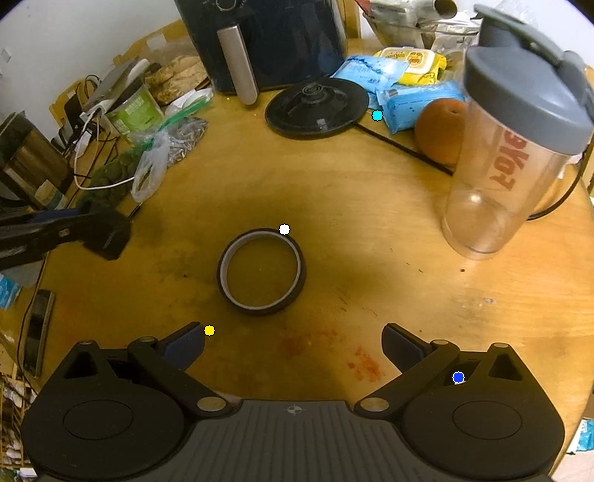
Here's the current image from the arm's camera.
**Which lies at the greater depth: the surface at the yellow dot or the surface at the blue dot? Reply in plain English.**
The surface at the yellow dot is the farther one.

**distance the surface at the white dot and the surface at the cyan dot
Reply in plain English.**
Best guess: 0.194 metres.

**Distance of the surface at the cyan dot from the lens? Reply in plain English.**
Around 0.243 metres.

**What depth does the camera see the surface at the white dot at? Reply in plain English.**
Maybe 0.209 metres.

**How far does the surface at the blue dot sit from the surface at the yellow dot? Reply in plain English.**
roughly 0.184 metres

